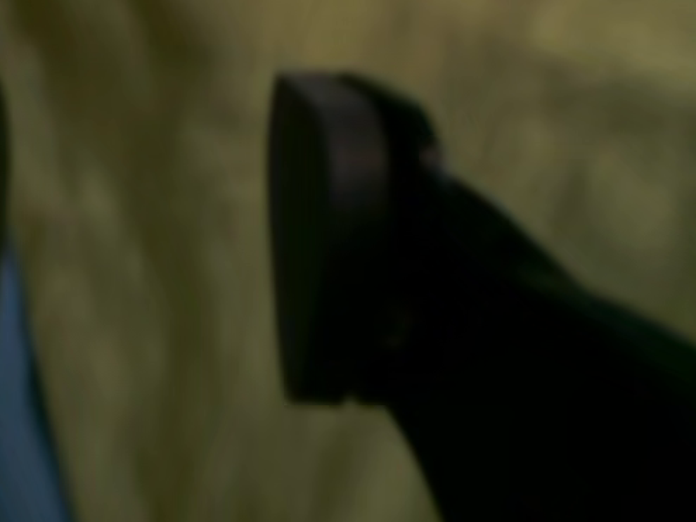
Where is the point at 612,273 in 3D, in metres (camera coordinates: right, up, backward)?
(0.077, -0.003, -0.259)

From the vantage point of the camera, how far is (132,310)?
0.22 meters

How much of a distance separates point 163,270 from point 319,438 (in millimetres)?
67

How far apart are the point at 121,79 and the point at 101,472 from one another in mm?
119

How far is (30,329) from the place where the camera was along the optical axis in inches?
8.56

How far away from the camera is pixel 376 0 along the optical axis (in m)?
0.25

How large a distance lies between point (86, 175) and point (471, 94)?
0.406 feet

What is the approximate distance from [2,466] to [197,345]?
0.07m

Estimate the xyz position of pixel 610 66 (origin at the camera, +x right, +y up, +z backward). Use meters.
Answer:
(0.080, 0.062, -0.265)

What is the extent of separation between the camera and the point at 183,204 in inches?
9.04

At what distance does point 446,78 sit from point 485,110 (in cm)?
1.6

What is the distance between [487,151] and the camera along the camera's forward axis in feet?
0.83

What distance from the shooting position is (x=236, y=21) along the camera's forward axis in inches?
9.32

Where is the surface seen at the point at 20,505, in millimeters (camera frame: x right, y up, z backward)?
(-95, -72, -213)

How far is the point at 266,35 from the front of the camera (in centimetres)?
23.9

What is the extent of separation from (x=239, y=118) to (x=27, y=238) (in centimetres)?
7.5

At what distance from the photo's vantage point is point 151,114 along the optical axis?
0.23 metres

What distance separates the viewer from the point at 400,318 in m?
0.09
